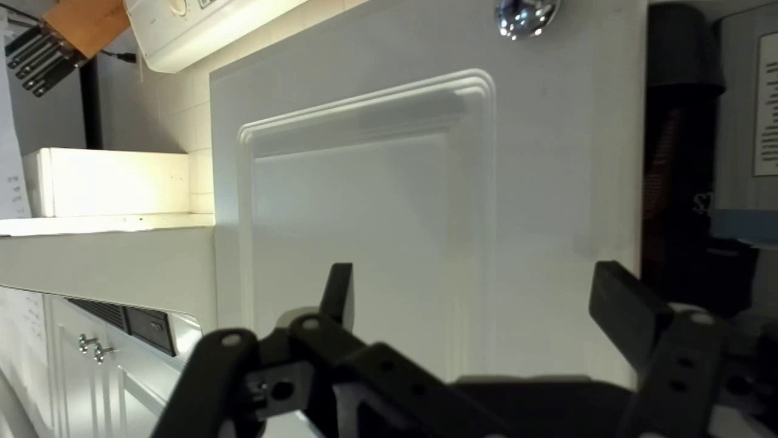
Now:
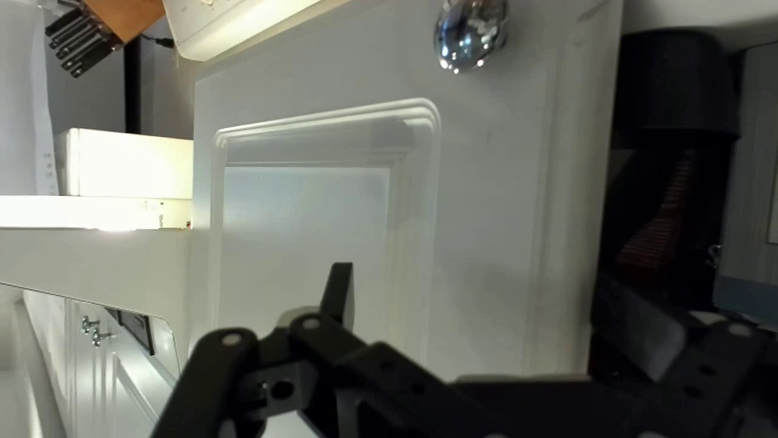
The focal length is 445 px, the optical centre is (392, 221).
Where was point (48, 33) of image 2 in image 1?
[8, 52]
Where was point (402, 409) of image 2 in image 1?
on the gripper
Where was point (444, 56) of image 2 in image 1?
[503, 26]
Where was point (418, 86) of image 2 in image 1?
[472, 57]
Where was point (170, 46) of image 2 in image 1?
[133, 61]
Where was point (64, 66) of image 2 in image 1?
[26, 85]
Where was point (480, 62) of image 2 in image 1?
[538, 31]
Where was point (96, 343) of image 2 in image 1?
[99, 359]
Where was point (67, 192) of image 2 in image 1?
[40, 214]
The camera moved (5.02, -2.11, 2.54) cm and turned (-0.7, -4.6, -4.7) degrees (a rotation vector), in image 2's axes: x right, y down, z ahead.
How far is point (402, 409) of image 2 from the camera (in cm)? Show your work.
Same point in image 1: it moves with the camera, so can't triangulate
Depth by eye ≈ 8.0 cm
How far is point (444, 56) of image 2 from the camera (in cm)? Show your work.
Same point in image 1: (503, 26)
Lens distortion: small
Corrected for the turn = (503, 26) rotated by (0.7, 4.6, 4.7) degrees = (559, 26)
Shift in x = 559 − 444 = 115 px
Pixels from centre = 559 − 392 = 167 px
Depth = (focal length × move right − pixels from centre × move ahead) ÷ shift = (445 × 5.02 − 167 × 2.54) ÷ 115 = (2233.9 − 424.18) ÷ 115 = 1809.72 ÷ 115 = 15.7 cm
